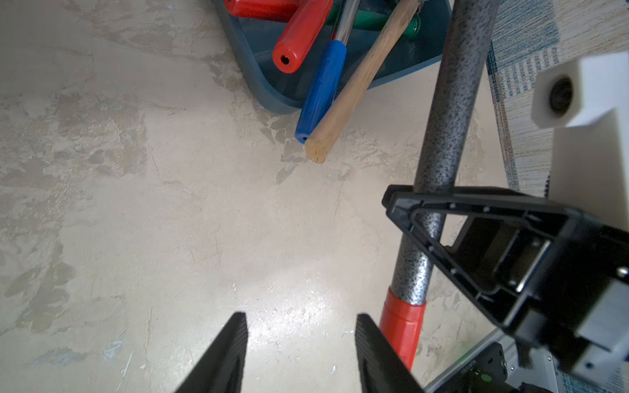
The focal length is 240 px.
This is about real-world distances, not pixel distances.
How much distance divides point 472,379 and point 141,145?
608mm

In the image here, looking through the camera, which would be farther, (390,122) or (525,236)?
(390,122)

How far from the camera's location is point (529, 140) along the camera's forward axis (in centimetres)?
55.3

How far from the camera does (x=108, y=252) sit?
23.1cm

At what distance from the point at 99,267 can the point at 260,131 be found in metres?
0.21

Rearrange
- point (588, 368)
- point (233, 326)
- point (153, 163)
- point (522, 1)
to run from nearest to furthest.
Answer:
point (233, 326) < point (588, 368) < point (153, 163) < point (522, 1)

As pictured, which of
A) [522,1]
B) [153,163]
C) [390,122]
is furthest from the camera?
[522,1]

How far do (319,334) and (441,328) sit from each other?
24.3 centimetres

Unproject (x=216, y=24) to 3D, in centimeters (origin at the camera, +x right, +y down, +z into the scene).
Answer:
(-12.0, -19.7, 28.5)

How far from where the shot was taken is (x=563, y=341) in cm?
11.8

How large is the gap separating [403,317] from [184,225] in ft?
0.76

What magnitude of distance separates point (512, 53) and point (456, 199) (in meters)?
0.63

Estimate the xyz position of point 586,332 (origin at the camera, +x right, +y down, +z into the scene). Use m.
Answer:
(0.118, 0.055, 0.111)

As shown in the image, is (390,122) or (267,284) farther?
(390,122)

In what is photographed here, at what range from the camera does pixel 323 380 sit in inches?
12.96

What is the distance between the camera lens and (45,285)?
0.689 ft

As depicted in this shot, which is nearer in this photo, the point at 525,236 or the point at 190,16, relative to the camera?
the point at 525,236

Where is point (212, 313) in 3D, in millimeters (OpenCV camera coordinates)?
(-116, 123, 271)

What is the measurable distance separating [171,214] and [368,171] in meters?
0.27

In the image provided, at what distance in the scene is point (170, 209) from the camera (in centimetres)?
25.7

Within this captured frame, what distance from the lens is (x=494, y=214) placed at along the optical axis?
133 mm

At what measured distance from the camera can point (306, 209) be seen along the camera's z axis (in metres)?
0.33

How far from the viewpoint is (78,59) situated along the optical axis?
0.23 metres
